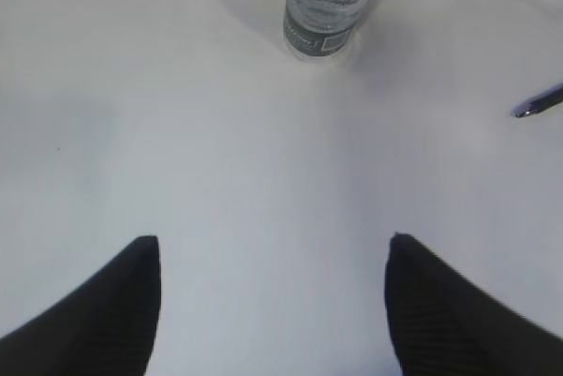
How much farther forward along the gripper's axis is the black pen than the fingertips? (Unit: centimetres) 30.2 centimeters
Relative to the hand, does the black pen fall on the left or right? Right
